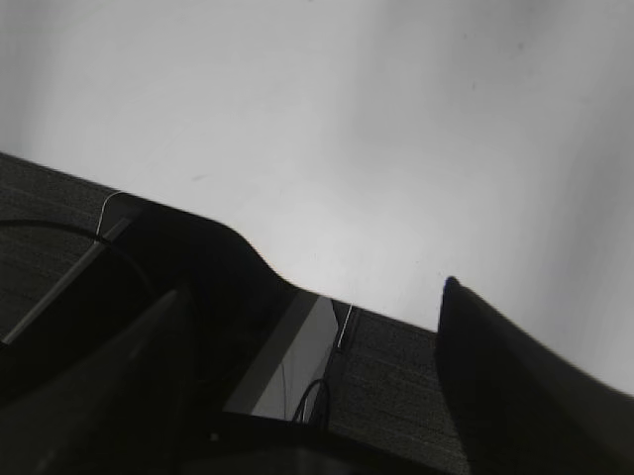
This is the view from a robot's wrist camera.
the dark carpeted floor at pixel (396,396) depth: 121.2 cm
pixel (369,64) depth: 28.1 cm
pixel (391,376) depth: 120.5 cm
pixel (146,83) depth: 30.4 cm
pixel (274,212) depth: 30.4 cm
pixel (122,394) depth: 8.0 cm
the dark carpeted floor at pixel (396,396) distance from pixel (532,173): 104.6 cm
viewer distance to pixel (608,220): 27.4 cm
